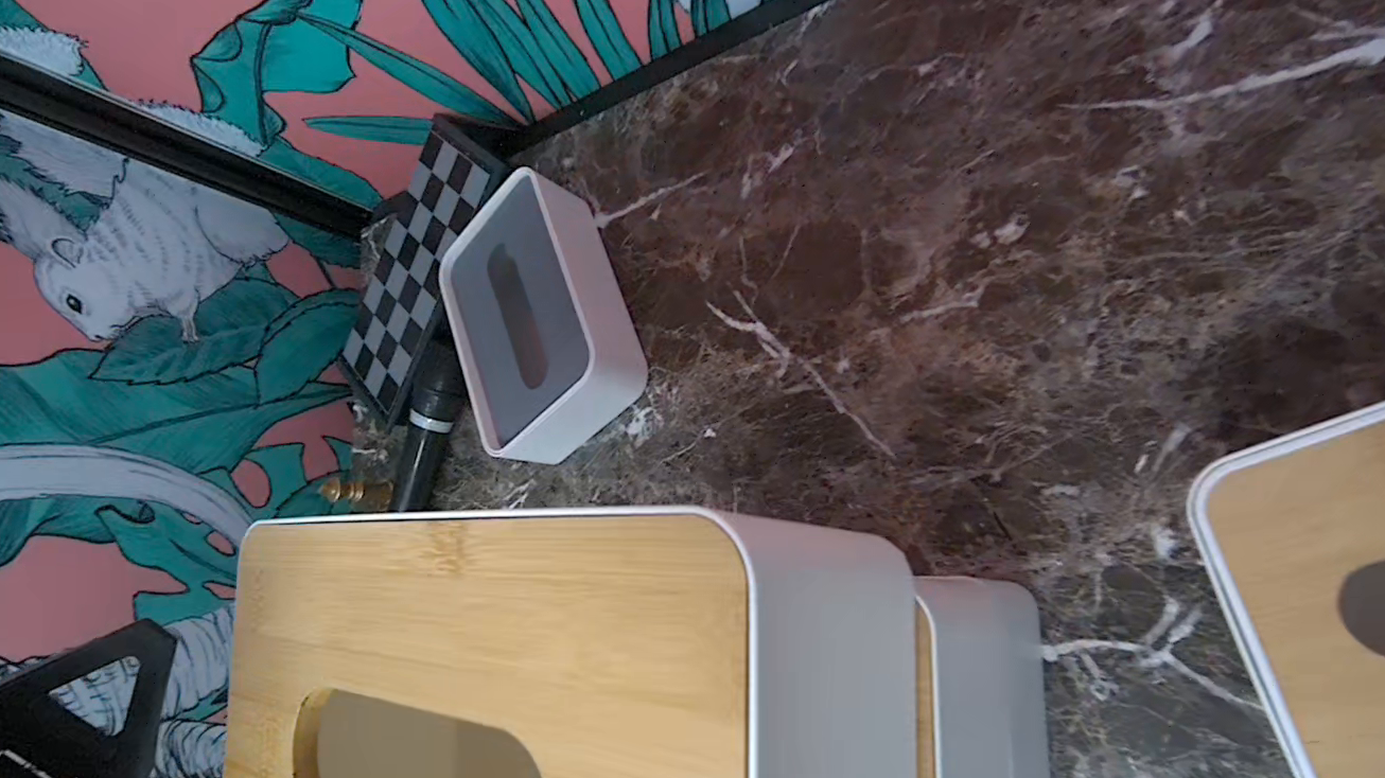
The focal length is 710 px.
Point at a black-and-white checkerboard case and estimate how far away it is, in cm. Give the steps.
Pixel: (456, 179)
Endpoints: (357, 391), (468, 133)
Apparent size = √((468 − 357)² + (391 − 133)²) = 281 px
True size ≈ 24.5 cm
Depth = focal length × true size ÷ apparent size = 710 × 24.5 ÷ 281 = 61.9 cm
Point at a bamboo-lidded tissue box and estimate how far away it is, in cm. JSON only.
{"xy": [576, 722], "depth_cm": 14.6}
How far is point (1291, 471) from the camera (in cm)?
25.7
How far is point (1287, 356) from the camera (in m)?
0.306
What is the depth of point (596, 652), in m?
0.145
